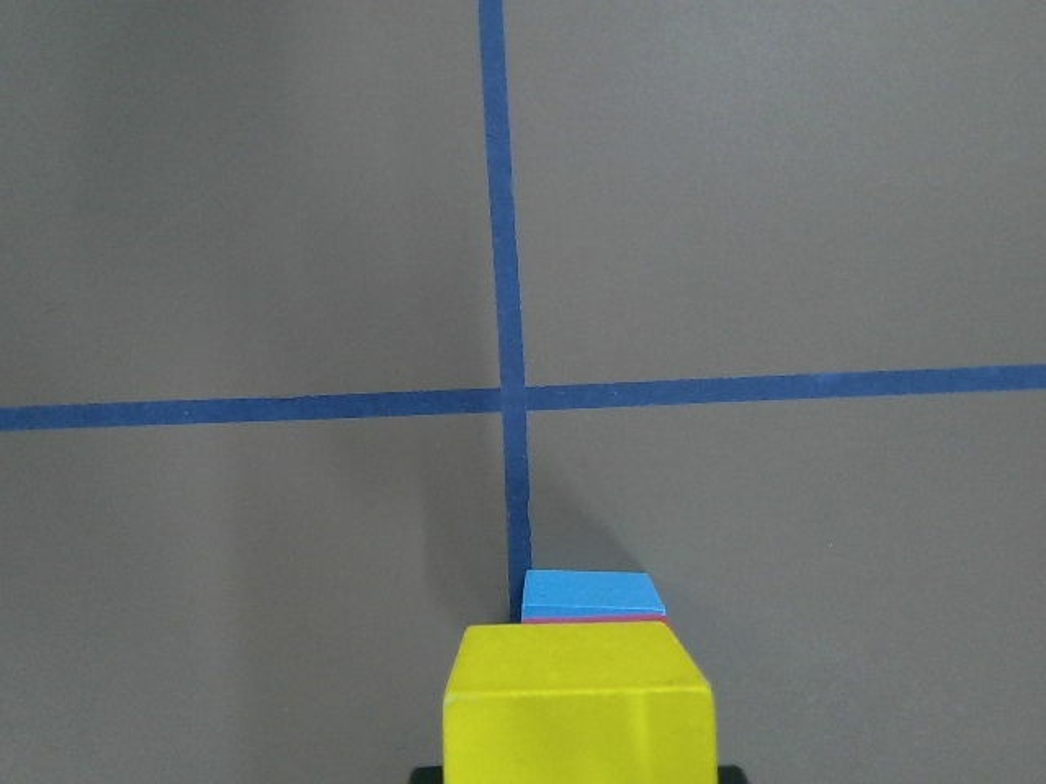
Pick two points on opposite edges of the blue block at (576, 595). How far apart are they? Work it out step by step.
Actual size ~ 5.1 cm
Opposite edges: (523, 595), (659, 595)
Size in pixels = 659 - 523 = 136 px
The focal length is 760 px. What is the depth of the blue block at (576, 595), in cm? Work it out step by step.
Distance = focal length * actual size / size in pixels = 760 * 5.1 / 136 = 28.5 cm
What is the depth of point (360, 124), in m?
0.31
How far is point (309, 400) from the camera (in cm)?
31.6
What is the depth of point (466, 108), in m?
0.31
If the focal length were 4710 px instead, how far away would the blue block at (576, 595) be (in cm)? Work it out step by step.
Distance = focal length * actual size / size in pixels = 4710 * 5.1 / 136 = 176.6 cm
